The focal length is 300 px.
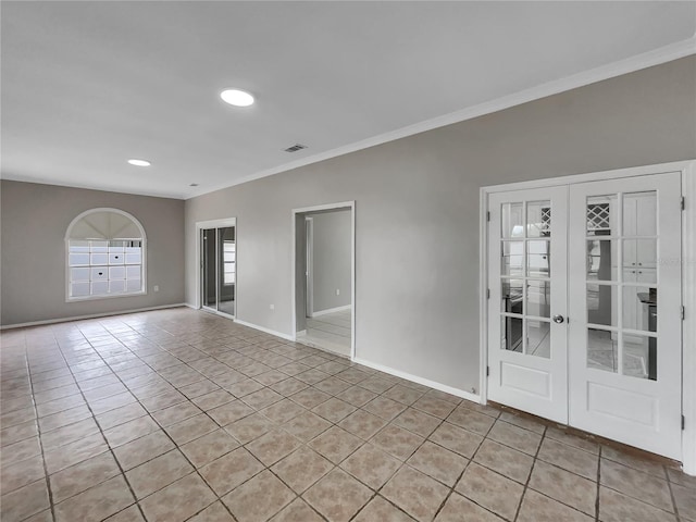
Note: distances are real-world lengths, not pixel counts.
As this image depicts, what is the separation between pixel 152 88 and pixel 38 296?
579 centimetres

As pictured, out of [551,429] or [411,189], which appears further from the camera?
[411,189]

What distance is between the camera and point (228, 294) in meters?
7.11

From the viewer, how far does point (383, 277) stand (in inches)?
142

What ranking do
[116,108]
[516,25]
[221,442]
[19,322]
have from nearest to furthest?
[516,25], [221,442], [116,108], [19,322]

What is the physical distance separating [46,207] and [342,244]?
5.82 m

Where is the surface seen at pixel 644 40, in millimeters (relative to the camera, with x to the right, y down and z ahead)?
(1880, -1397, 1930)

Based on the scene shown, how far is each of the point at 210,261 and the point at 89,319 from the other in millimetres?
2578

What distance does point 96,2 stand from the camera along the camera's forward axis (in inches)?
63.7

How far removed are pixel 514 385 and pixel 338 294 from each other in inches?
183

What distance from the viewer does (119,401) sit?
291 cm

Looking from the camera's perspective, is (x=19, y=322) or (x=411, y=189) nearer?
(x=411, y=189)

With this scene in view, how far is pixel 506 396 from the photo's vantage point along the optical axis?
274 centimetres

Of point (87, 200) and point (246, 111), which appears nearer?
point (246, 111)

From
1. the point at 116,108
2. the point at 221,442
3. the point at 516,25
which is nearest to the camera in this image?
the point at 516,25

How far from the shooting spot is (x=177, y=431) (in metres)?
2.44

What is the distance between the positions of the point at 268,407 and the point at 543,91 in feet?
11.8

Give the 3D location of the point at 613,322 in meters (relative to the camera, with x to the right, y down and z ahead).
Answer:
(1.98, 0.46, 2.27)

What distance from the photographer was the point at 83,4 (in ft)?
5.37

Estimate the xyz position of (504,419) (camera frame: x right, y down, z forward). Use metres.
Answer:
(1.34, 1.36, 2.61)

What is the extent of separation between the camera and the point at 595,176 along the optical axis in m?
2.30

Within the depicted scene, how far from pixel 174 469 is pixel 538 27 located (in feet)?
11.8

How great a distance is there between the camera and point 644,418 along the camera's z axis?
7.04ft
